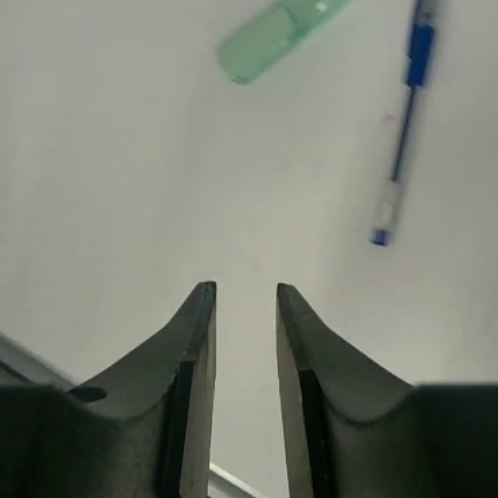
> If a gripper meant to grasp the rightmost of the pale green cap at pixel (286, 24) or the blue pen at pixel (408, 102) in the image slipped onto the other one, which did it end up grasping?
the pale green cap
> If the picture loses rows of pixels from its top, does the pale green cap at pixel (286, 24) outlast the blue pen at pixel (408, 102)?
no
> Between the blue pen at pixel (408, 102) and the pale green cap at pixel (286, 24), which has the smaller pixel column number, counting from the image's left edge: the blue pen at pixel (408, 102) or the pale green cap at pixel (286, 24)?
the pale green cap
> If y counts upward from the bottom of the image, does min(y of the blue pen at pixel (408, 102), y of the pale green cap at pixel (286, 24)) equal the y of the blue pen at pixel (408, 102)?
yes
